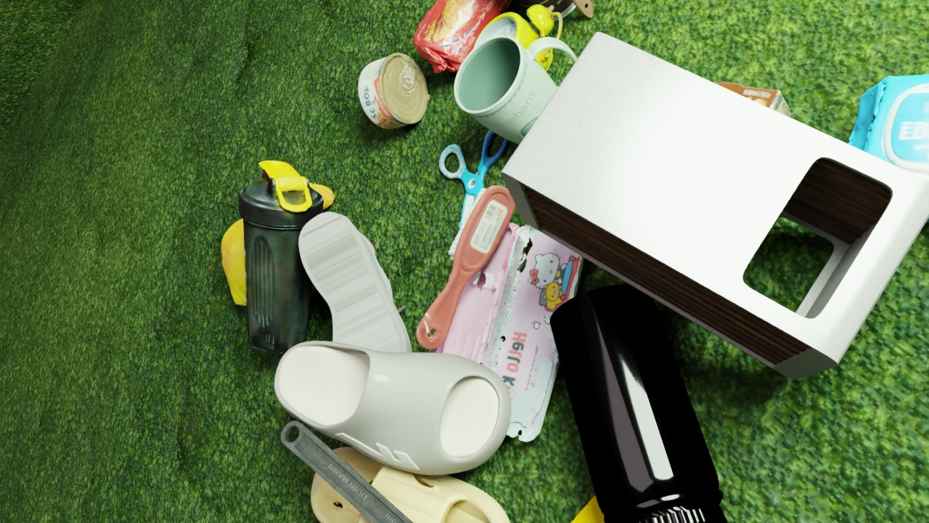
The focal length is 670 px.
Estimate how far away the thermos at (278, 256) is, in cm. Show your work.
Edge pixels: (289, 163), (258, 348)
Physical size across the line of sight: about 22.3 cm
Size in pixels = sqrt((289 - 258)^2 + (348 - 163)^2) = 188 px
Depth = focal length * physical size / size in pixels = 670 * 22.3 / 188 = 79.5 cm
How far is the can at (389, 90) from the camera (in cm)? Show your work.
Edge pixels: (394, 53), (394, 128)
Physical size across the line of sight: about 9.3 cm
Size in pixels = 128 - 53 = 75 px
Depth = focal length * physical size / size in pixels = 670 * 9.3 / 75 = 83.1 cm
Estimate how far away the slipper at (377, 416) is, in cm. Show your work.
Edge pixels: (274, 394), (509, 419)
Physical size across the line of sight: about 21.9 cm
Size in pixels = sqrt((509 - 274)^2 + (419 - 394)^2) = 236 px
Depth = focal length * physical size / size in pixels = 670 * 21.9 / 236 = 62.2 cm
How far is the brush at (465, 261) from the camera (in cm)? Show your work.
Edge pixels: (506, 188), (422, 347)
Physical size across the line of sight: about 17.5 cm
Size in pixels = sqrt((506 - 422)^2 + (347 - 188)^2) = 180 px
Depth = focal length * physical size / size in pixels = 670 * 17.5 / 180 = 65.1 cm
